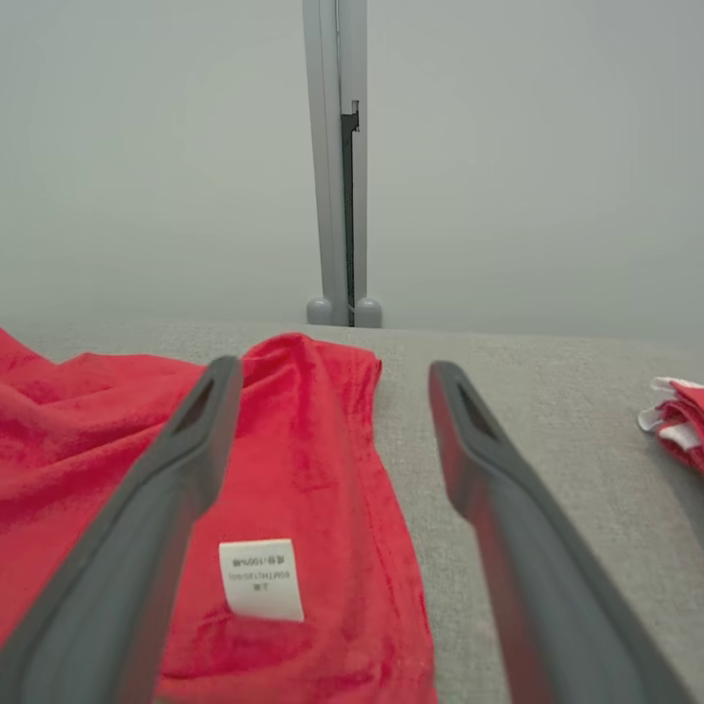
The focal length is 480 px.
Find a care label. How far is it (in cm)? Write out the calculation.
Location: (257, 560)
Edge pixels: (224, 585), (296, 579)
Size in pixels = sqrt((296 - 224)^2 + (585 - 579)^2) = 72 px
Physical size ≈ 2.4 cm
Distance from the camera = focal length * physical size / size in pixels = 480 * 2.4 / 72 = 16.0 cm
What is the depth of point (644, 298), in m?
0.606
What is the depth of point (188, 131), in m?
0.591
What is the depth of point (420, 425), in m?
0.278
